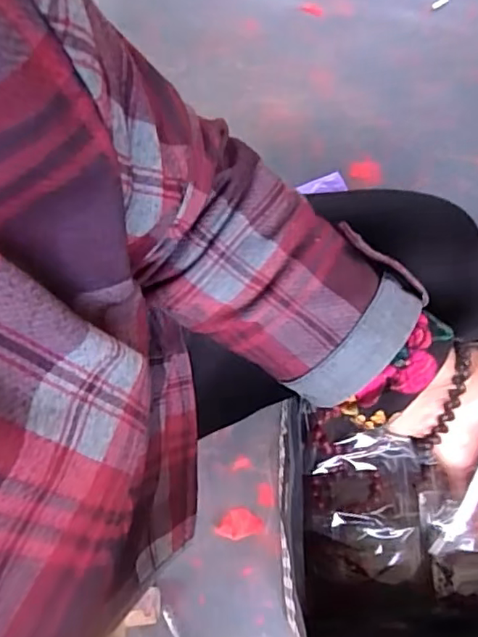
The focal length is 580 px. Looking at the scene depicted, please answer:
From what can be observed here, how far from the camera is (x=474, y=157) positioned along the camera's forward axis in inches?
36.62

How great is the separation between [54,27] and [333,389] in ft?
0.798

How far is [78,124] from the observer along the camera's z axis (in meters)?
0.171

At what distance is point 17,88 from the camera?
153 millimetres

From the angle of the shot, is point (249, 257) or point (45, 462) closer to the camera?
point (45, 462)

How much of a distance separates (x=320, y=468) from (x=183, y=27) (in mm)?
843

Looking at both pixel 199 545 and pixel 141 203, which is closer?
pixel 141 203

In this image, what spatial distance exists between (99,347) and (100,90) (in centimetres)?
9.0

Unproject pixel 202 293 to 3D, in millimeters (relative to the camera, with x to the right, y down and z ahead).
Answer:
(-19, -15, 323)

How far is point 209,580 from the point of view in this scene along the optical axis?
734mm

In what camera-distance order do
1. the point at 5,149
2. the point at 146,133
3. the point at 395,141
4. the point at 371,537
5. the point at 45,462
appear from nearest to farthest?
the point at 5,149
the point at 45,462
the point at 146,133
the point at 371,537
the point at 395,141

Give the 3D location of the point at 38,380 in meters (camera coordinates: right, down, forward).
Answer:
(-0.067, 0.020, 0.206)

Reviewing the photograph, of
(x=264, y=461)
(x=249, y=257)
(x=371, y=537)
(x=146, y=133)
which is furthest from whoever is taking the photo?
(x=264, y=461)

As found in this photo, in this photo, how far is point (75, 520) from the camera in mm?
230

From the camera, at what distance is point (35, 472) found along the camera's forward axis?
205 mm

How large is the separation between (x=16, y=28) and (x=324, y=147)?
878 mm

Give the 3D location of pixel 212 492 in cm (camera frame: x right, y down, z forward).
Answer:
(-2.9, 21.8, 75.5)

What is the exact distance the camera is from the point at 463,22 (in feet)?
3.325

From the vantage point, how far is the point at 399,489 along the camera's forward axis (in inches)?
29.23

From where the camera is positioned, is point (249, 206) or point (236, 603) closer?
point (249, 206)

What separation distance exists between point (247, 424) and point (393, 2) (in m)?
0.850

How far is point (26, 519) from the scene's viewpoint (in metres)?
0.208

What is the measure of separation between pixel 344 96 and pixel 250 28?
0.231 m
